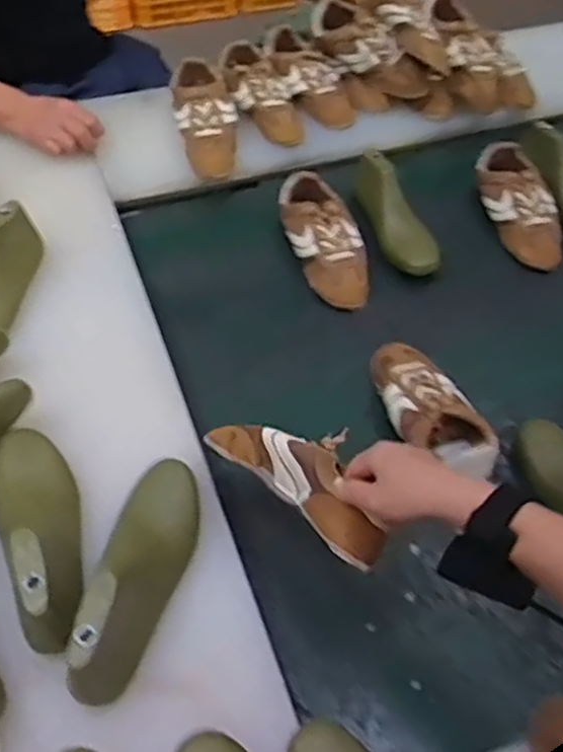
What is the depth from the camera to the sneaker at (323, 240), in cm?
104.4
